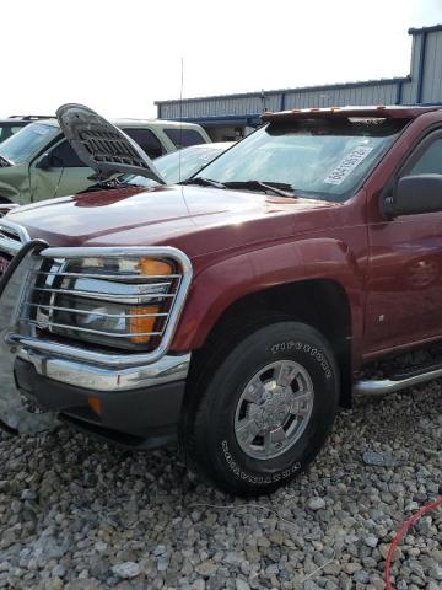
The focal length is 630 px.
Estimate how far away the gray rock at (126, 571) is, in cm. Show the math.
Edge pixels: (113, 573), (141, 567)
Physical size ≈ 11.4 cm
Size in pixels = √((141 − 113)² + (573 − 567)²) = 29 px
Distance = focal length × physical size / size in pixels = 630 × 11.4 / 29 = 247.7 cm
